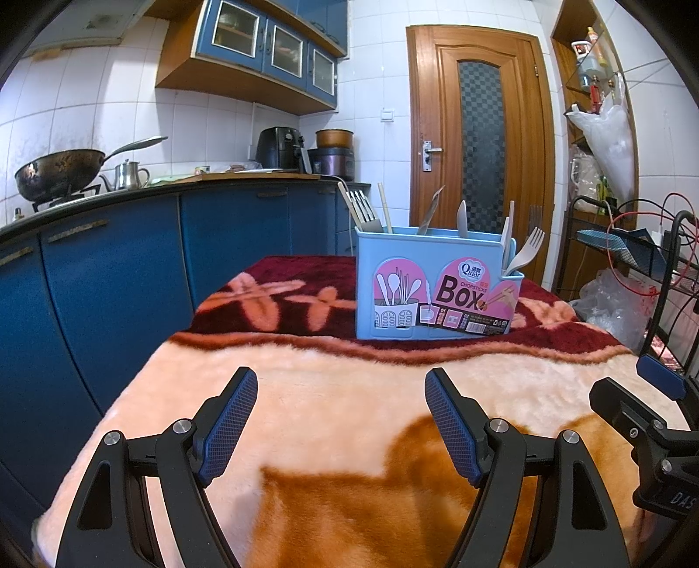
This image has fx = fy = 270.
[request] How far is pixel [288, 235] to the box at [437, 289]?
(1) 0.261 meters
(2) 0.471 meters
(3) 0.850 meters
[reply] (3) 0.850 meters
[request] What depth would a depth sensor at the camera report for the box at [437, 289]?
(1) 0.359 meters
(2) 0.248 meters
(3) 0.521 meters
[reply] (2) 0.248 meters
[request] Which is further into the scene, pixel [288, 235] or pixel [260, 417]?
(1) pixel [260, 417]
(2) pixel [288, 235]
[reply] (2) pixel [288, 235]
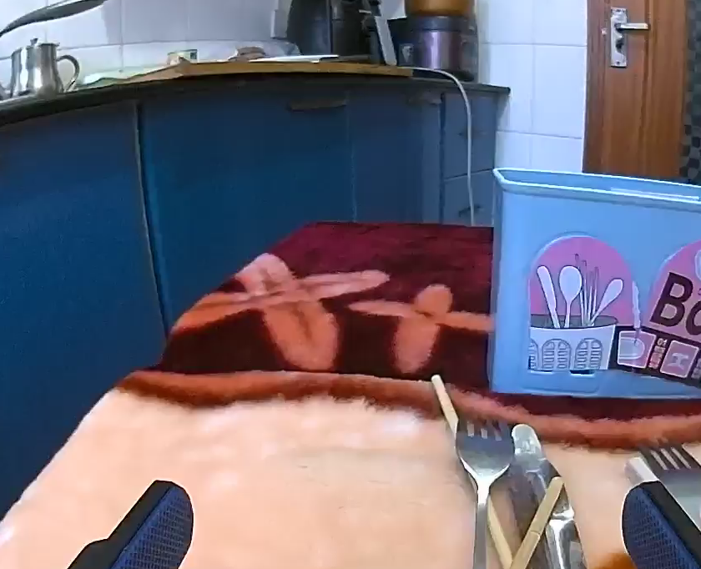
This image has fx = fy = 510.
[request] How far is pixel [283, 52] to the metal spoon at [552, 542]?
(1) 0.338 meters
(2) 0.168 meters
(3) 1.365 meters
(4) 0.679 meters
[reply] (3) 1.365 meters
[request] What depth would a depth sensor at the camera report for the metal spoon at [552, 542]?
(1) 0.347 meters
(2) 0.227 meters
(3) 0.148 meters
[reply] (3) 0.148 meters
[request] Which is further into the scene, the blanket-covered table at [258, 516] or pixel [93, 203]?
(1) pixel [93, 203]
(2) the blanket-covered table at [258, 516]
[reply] (1) pixel [93, 203]
